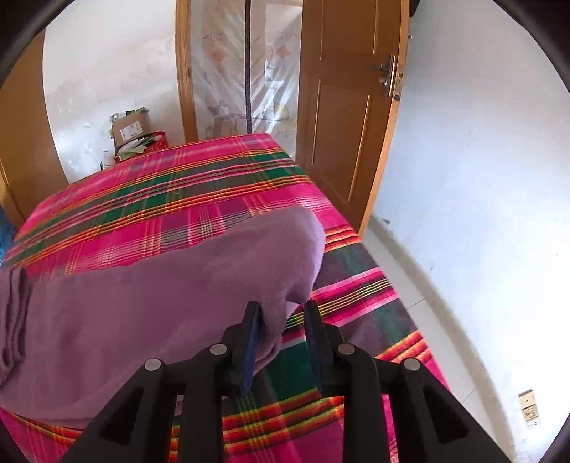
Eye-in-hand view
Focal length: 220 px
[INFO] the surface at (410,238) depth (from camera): 98.4 cm
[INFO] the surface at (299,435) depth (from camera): 10.5 cm
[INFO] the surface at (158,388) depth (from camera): 5.3 cm
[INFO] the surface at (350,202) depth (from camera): 103.6 cm
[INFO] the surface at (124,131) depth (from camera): 80.4 cm
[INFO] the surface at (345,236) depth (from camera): 23.3 cm
